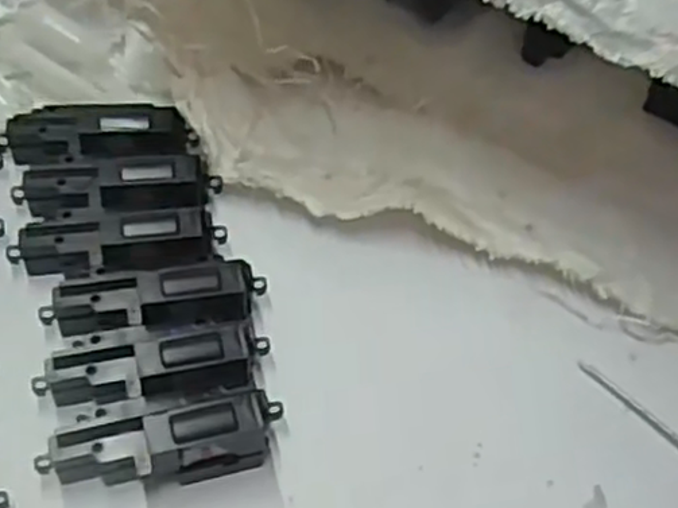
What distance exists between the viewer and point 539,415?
1.378ft

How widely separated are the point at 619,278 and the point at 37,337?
0.295m

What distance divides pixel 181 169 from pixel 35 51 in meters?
0.136

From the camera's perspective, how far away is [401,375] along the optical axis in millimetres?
439

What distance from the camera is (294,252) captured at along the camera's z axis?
473 mm

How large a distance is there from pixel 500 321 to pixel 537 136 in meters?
0.116

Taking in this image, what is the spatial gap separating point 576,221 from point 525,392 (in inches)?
4.05

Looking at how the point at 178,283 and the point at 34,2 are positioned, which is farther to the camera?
the point at 34,2

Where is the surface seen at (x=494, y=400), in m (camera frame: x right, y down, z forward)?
(0.075, 0.071, 0.427)

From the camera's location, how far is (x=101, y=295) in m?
0.416

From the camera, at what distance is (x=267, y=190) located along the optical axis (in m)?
0.482

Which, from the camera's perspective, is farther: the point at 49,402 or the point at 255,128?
the point at 255,128

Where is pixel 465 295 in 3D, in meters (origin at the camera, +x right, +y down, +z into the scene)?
(0.065, 0.022, 0.458)

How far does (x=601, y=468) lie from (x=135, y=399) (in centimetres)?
21.4

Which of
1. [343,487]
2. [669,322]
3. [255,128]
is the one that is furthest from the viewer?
[255,128]

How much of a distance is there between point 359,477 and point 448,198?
163 millimetres

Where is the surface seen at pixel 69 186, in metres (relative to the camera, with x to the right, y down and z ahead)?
(-0.139, -0.034, 0.454)

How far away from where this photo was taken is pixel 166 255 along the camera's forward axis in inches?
16.87

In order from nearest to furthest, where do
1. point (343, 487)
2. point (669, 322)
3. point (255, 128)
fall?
point (343, 487)
point (669, 322)
point (255, 128)

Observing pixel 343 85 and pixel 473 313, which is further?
pixel 343 85

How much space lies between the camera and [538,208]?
47.8 cm

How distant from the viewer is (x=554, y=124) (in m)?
0.506

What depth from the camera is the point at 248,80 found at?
0.517m
